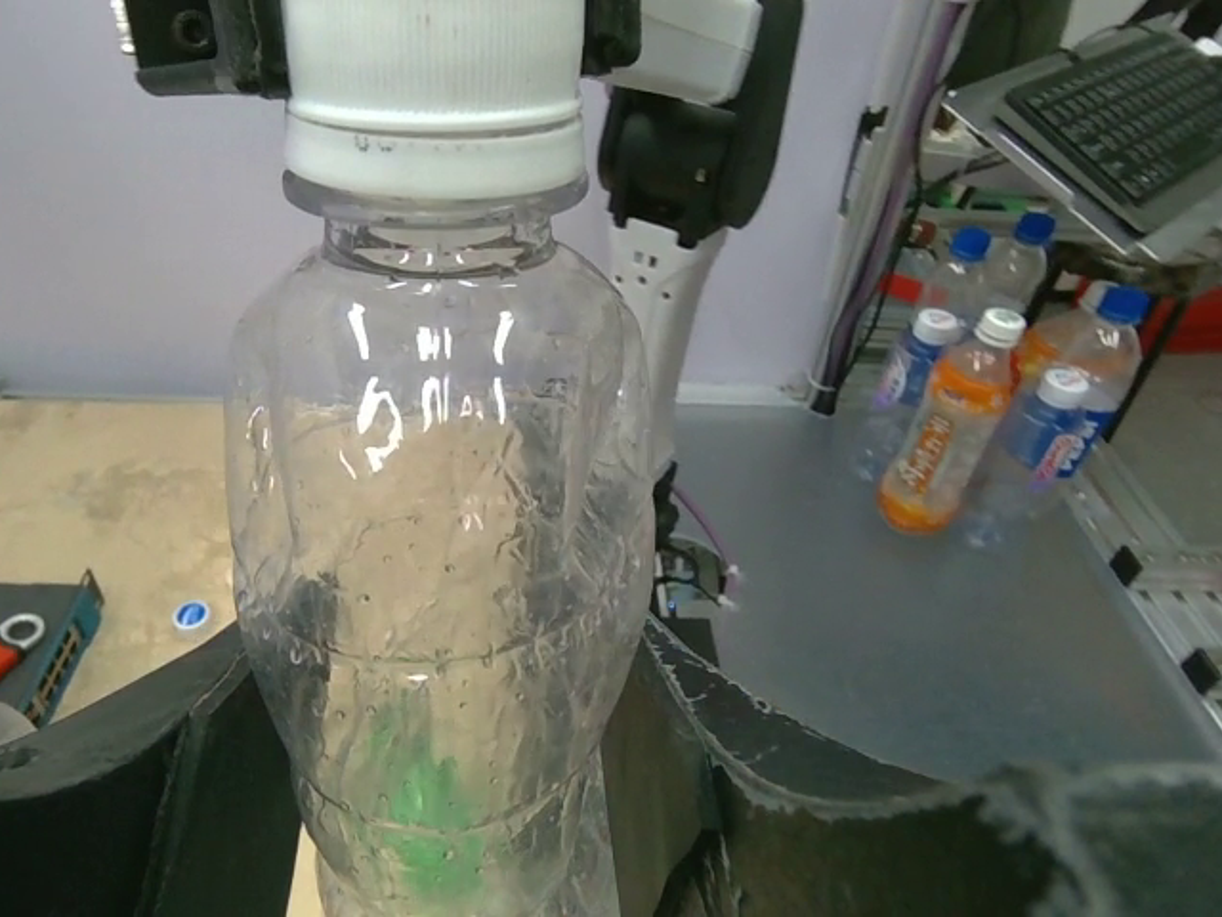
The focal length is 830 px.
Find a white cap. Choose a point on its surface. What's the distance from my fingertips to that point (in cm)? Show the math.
Where the fingertips would meet: at (460, 598), depth: about 14.8 cm
White cap: at (438, 85), depth: about 7.5 cm
Ahead = object depth - fingertip depth = 7.5 - 14.8 = -7.3 cm
Right of the fingertips: about 0.2 cm
Down from the fingertips: about -5.9 cm
Total distance = sqrt(ahead^2 + right^2 + down^2) = sqrt((-7.3)^2 + 0.2^2 + (-5.9)^2) = 9.4 cm
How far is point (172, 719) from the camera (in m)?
0.08
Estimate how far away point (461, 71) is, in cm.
7.5
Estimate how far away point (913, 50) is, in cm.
69.5
